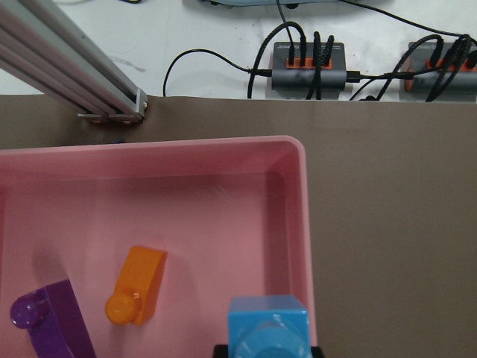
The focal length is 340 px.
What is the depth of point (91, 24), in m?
0.52
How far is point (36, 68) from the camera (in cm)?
24.8
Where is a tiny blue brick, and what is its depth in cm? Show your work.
Location: (268, 324)
Opposite edges: (228, 326), (308, 326)
Size in pixels = 308 - 228 = 80 px
True size ≈ 3.4 cm
Depth = focal length * true size / size in pixels = 340 * 3.4 / 80 = 14.4 cm
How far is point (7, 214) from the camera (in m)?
0.37
